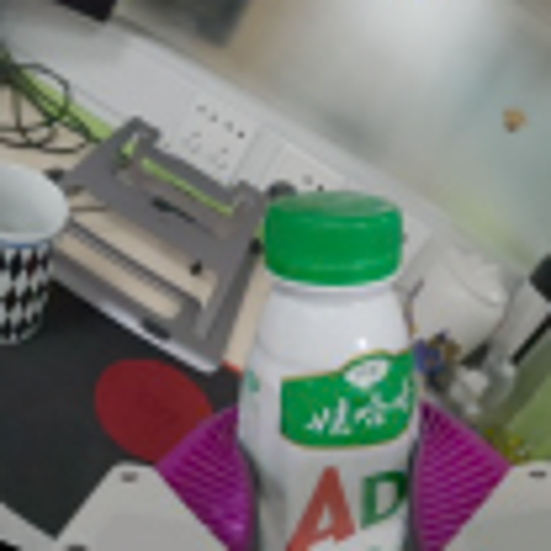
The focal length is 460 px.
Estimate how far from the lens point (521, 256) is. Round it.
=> Maybe 22 in.
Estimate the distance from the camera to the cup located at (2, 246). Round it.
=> 9 in or so.
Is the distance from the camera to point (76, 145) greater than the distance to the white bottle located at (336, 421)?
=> yes
